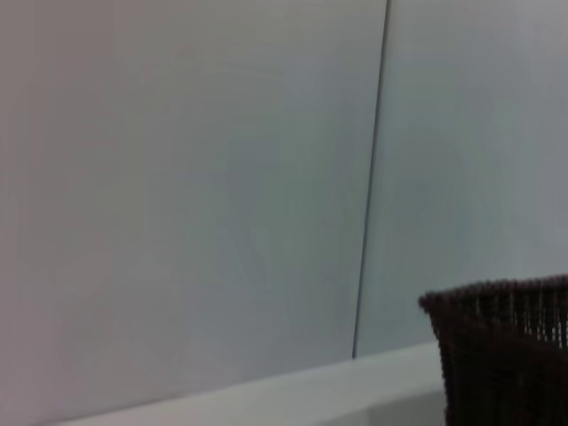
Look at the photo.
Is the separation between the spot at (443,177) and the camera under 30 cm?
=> no
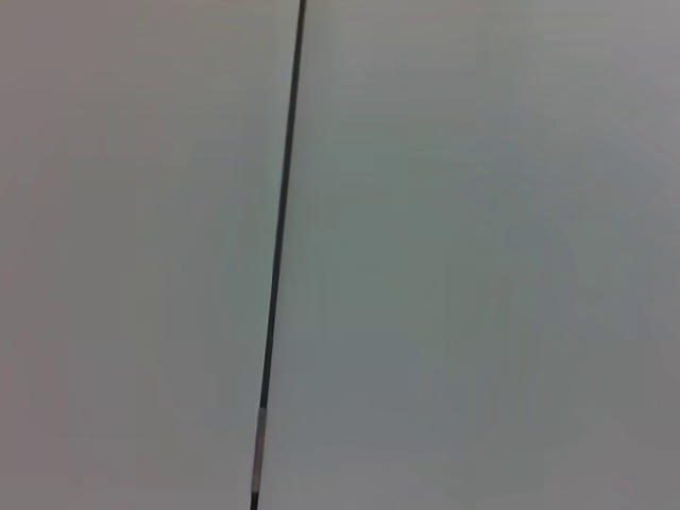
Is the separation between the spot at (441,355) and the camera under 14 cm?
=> no
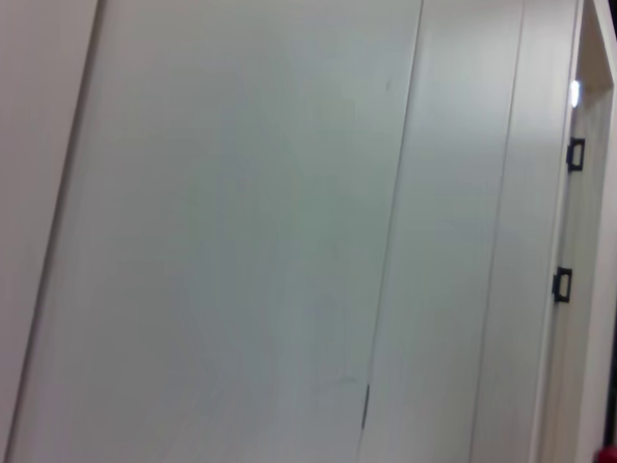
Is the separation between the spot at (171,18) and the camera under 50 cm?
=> yes
